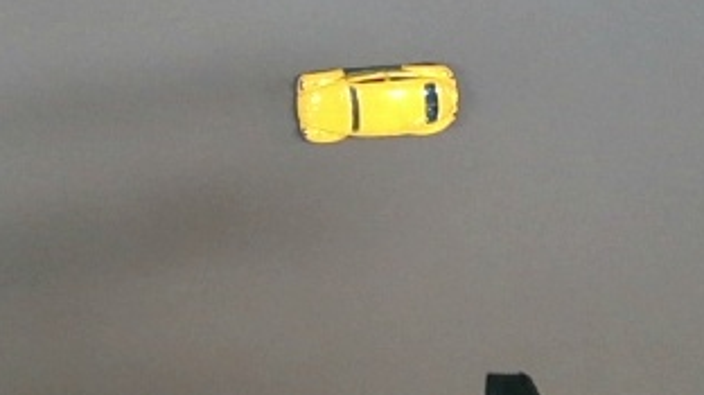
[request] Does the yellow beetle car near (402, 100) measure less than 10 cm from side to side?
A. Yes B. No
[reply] A.
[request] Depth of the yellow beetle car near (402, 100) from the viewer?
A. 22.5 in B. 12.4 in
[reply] A.
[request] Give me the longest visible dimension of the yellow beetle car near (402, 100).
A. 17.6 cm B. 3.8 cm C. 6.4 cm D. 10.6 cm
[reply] D.
